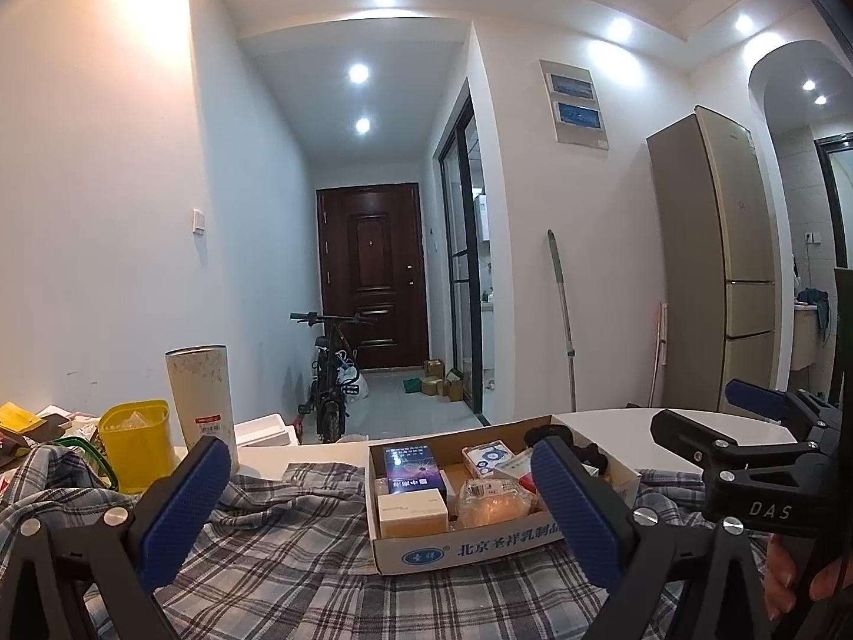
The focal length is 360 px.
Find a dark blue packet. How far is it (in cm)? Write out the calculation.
Position in the image: (412, 466)
Opposite edges: (385, 475), (440, 469)
Apparent size = sqrt((440 - 385)^2 + (475 - 469)^2) = 55 px
Real size: about 5.3 cm
Distance = focal length * real size / apparent size = 360 * 5.3 / 55 = 34.7 cm
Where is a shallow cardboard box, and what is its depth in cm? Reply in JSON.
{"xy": [505, 546], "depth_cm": 23.8}
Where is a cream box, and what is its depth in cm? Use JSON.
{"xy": [412, 513], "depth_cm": 25.0}
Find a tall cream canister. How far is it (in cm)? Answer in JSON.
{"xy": [202, 401], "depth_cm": 39.5}
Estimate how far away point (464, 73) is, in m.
1.70
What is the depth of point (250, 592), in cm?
21.7
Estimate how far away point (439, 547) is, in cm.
23.6
